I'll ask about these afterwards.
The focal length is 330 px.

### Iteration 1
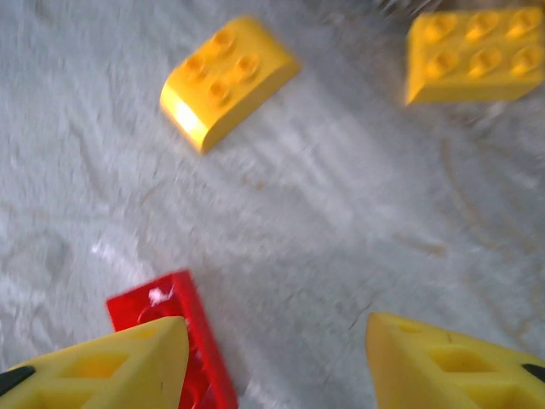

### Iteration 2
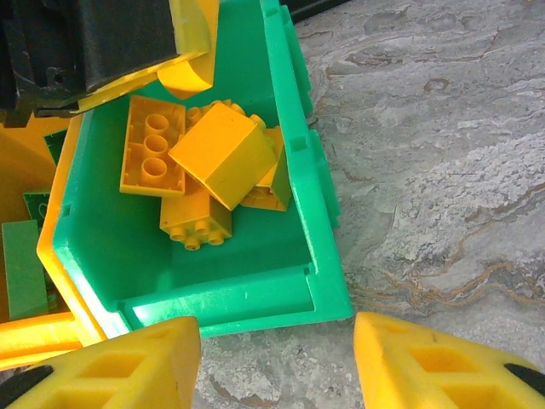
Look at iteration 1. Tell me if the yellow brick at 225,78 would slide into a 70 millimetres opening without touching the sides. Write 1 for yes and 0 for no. 1
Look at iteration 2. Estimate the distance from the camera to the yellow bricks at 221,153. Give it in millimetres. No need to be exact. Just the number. 157
